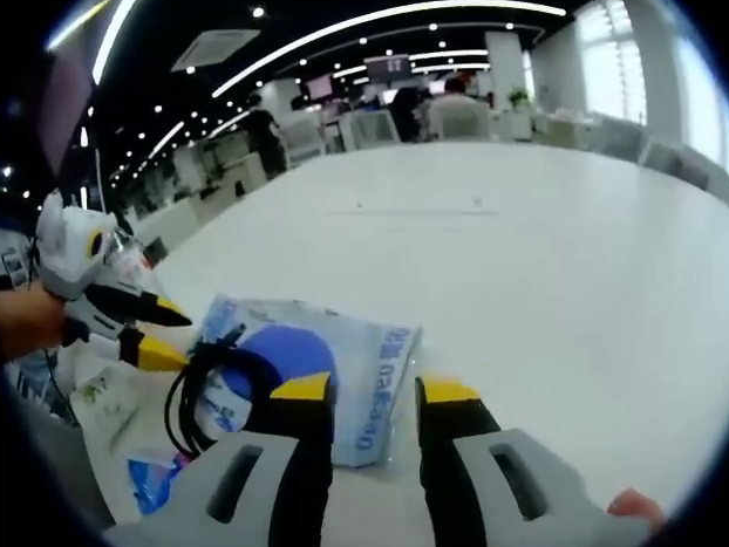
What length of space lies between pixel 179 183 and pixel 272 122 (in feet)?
8.279

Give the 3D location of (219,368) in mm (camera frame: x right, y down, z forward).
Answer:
(-127, 83, 180)

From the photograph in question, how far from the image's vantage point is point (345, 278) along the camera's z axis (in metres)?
0.267

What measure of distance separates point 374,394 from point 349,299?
11.1 centimetres

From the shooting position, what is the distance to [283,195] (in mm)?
637

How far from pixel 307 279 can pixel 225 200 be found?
15.633ft

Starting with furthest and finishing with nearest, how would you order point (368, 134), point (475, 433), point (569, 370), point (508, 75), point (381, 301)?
point (508, 75) → point (368, 134) → point (381, 301) → point (569, 370) → point (475, 433)

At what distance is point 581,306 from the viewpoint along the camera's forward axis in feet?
0.507

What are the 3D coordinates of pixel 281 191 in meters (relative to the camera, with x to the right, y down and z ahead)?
(-0.244, -0.240, 0.676)

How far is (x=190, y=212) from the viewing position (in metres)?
1.632

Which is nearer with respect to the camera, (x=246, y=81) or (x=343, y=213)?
(x=343, y=213)

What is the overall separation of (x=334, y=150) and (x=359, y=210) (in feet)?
10.377

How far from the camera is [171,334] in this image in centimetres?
25.1

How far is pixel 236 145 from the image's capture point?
410.3 cm

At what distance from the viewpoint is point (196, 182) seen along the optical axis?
3.938 meters

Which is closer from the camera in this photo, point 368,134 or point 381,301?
point 381,301

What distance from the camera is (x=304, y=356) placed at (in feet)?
0.589
